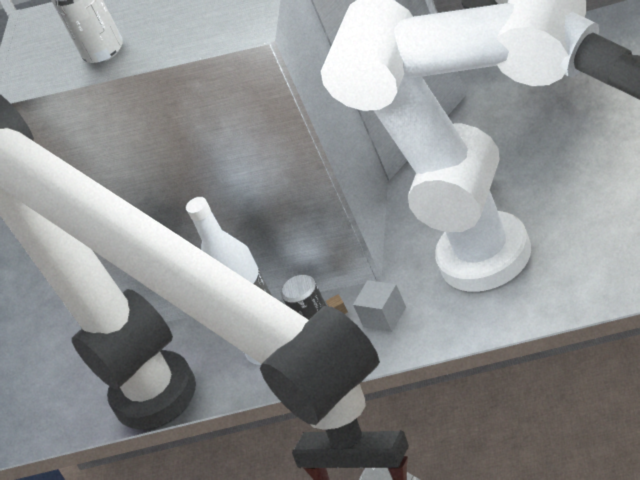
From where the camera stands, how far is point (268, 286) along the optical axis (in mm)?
3147

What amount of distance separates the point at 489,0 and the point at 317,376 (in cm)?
97.5

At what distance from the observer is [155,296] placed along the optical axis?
317.9 cm

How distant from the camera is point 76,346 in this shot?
3.016m

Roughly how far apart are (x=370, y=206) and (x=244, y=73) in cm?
38.4

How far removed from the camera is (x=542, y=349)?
2943mm

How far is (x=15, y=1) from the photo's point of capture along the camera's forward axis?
355.6 cm

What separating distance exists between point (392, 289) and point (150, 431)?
16.38 inches

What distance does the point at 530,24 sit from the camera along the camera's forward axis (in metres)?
2.769

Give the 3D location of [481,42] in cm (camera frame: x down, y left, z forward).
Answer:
(-26.8, -21.9, 279.9)

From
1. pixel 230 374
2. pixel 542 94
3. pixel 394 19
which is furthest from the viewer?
pixel 542 94

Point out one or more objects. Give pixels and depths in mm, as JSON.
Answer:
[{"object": "cube", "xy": [379, 305], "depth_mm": 3009}]

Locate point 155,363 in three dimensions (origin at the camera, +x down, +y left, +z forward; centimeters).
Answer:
(18.1, 24.2, 303.0)

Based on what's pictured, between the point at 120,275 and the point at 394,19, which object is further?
the point at 120,275

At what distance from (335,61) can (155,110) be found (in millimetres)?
291

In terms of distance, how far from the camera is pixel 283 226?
305.6cm

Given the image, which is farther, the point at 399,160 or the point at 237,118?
the point at 399,160

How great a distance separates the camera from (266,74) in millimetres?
2855
